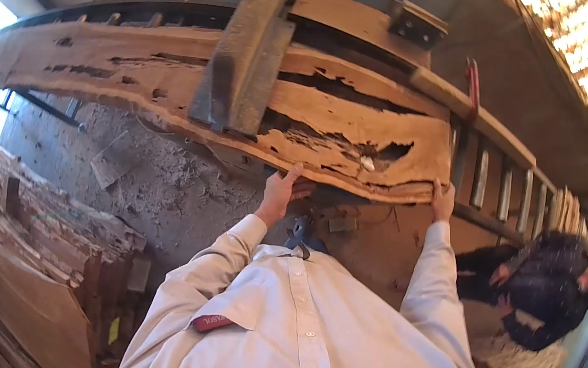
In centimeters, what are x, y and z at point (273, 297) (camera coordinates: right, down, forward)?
(-2.7, 15.6, 32.3)

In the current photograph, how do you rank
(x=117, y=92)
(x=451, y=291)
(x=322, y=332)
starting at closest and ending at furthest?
1. (x=322, y=332)
2. (x=451, y=291)
3. (x=117, y=92)

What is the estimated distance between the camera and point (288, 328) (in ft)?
0.838

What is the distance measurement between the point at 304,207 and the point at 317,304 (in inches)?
48.18

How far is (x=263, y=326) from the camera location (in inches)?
9.94

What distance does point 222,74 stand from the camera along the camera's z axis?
1.483 ft

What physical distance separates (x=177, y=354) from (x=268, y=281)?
0.192 meters

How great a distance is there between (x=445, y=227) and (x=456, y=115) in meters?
0.441

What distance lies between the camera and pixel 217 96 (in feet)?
1.642

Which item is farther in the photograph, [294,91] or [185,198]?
[185,198]

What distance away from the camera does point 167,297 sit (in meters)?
0.334

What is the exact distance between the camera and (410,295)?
452mm

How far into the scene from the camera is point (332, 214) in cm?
157.2

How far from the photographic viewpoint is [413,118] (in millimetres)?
694

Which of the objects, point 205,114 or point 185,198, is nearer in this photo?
point 205,114

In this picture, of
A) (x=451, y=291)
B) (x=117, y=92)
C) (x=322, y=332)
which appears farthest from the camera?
(x=117, y=92)

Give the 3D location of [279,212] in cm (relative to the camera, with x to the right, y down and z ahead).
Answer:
(-3.2, 6.3, 56.9)

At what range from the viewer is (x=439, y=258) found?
0.484 m

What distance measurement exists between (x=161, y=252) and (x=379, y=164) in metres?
1.409

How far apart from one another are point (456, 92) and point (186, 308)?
3.010ft

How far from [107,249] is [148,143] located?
74.3 cm

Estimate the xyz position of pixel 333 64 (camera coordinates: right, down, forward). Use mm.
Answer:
(118, -344, 667)
